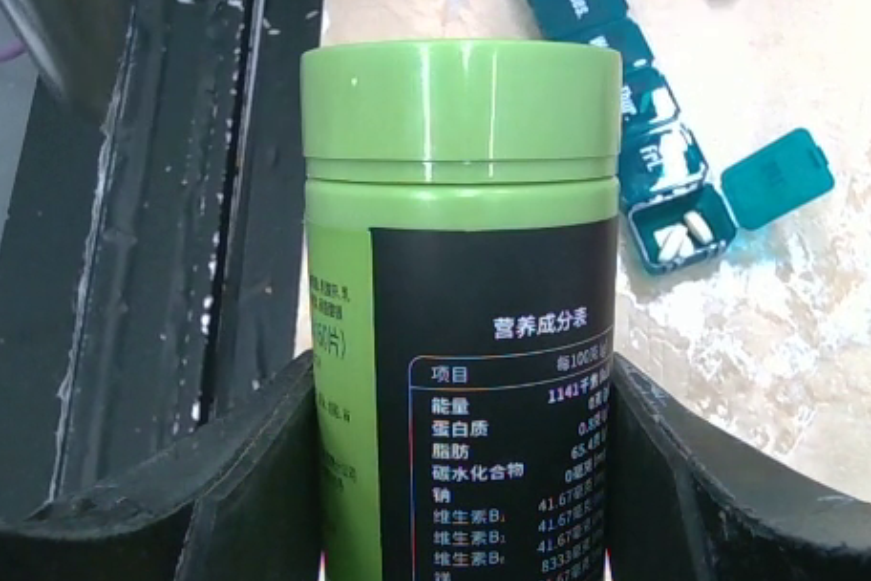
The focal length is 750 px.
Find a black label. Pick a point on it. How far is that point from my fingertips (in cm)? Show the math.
Where the fingertips would meet: pixel (466, 367), depth ≈ 14.9 cm
Black label: pixel (493, 322), depth ≈ 10.0 cm
Ahead = object depth − fingertip depth = 10.0 − 14.9 = -4.9 cm
Right of the fingertips ≈ 0.4 cm
Down from the fingertips ≈ -1.2 cm
Straight-line distance = √(ahead² + right² + down²) = √((-4.9)² + 0.4² + (-1.2)²) = 5.1 cm
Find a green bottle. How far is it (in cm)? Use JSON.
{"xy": [461, 159], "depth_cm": 9.6}
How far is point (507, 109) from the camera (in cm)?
9.6
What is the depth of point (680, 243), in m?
0.319
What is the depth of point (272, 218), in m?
0.359
